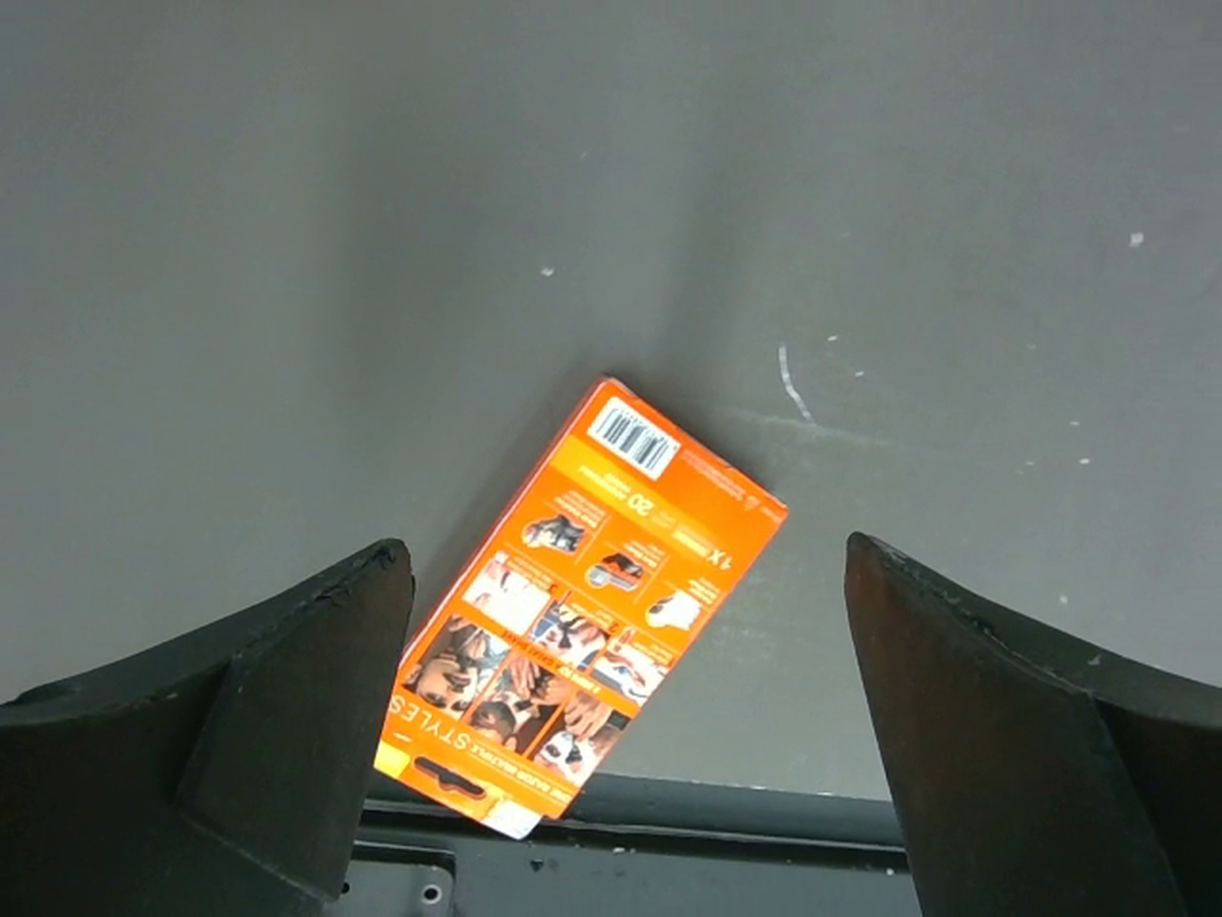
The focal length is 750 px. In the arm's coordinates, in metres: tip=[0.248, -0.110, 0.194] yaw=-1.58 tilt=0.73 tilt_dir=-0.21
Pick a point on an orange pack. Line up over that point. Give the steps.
Orange pack: at (631, 533)
Going straight down, the gripper lands at: (561, 448)
Error right in the picture ≈ 0.028 m
Error up in the picture ≈ -0.037 m
Picture right, in the arm's axes = (cos(yaw), sin(yaw)) = (cos(-1.58), sin(-1.58)) = (-0.009, -1.000)
Picture up, in the arm's axes = (-sin(yaw), cos(yaw)) = (1.000, -0.009)
Move = error right × picture right + error up × picture up = 0.028 × (-0.009, -1.000) + (-0.037) × (1.000, -0.009) = (-0.037, -0.028) m
Target = tip + move = (0.248, -0.110) + (-0.037, -0.028) = (0.211, -0.138) m
Length of the move = √((-0.037)² + (-0.028)²) = 0.046 m
Lined up before moving (within 0.02 m)? 0.046 ≥ 0.02, so no
